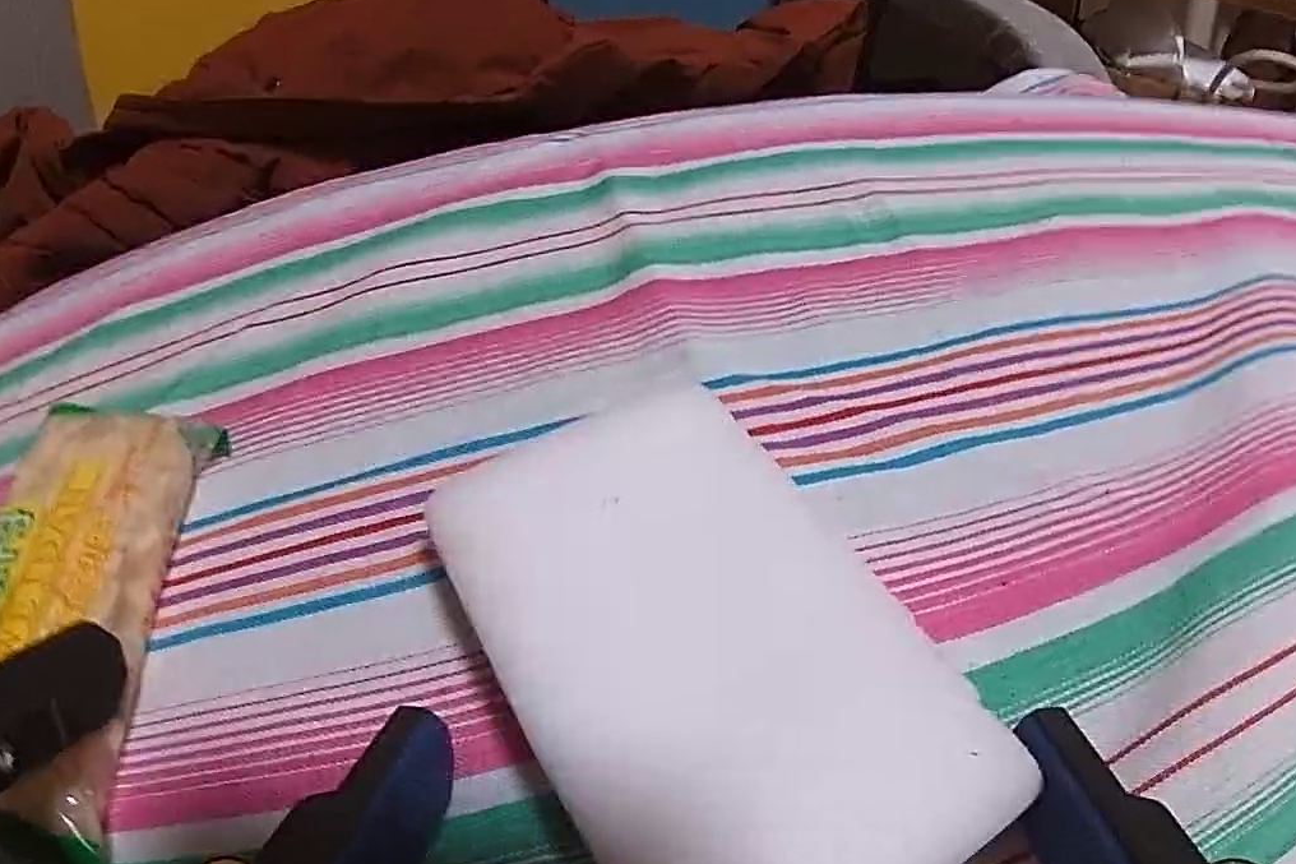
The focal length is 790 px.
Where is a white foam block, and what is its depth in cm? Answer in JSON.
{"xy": [735, 688], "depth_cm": 10.4}
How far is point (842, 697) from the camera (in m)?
0.10
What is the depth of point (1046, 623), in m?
0.13
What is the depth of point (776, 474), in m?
0.13
